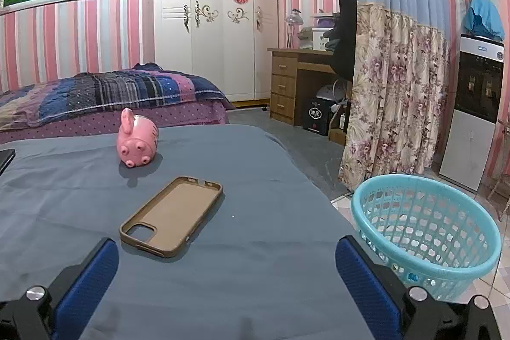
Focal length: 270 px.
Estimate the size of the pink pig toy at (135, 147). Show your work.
Actual span ≈ 9.3 cm
Edges: (132, 167), (141, 115)
Span in the image = √((141 - 132)² + (167 - 115)²) = 53 px
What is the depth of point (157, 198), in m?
0.342
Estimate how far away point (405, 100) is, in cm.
111.5
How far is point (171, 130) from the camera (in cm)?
58.8
